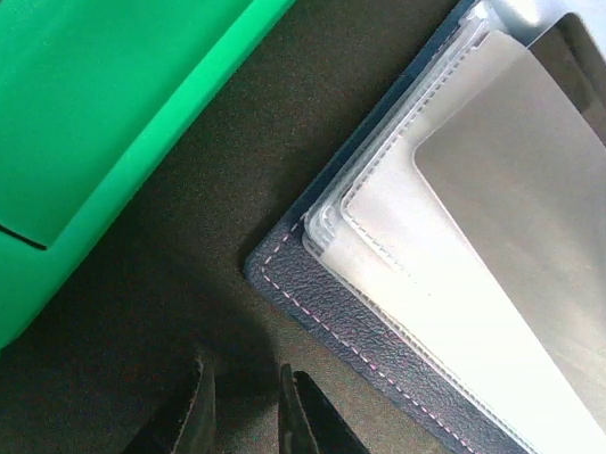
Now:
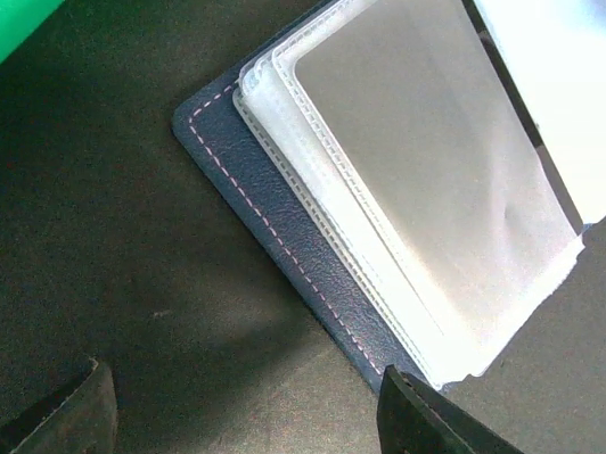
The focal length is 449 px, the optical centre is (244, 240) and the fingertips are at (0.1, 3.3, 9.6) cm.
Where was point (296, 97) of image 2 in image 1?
[365, 236]
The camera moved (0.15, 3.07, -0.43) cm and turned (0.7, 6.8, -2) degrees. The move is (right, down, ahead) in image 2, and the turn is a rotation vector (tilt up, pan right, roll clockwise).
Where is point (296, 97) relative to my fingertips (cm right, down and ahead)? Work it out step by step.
In image 1: (365, 236)
Lens distortion: small
Corrected for the turn = (365, 236) rotated by (-0.7, -6.8, 2) degrees = (309, 245)
Disparity in y = 245 - 97 = 148 px
Pixels from centre = 245 - 240 = 5 px
Depth = (focal length * move down - pixels from centre * move ahead) / disparity = (449 * 3.07 - 5 * (-0.43)) / 148 = (1378.43 - (-2.15)) / 148 = 1380.58 / 148 = 9.3 cm
Right of the camera = (x - centre x) * depth / focal length = (296 - 244) * 9.3 / 449 = 1.1 cm
Down from the camera = (y - centre y) * depth / focal length = (97 - 240) * 9.3 / 449 = -3.0 cm
Offset = (right, down, depth) - fingertips = (1.1, -3.0, 9.3) - (0.1, 3.3, 9.6) = (1.0, -6.3, -0.3) cm
Between the fingers? no
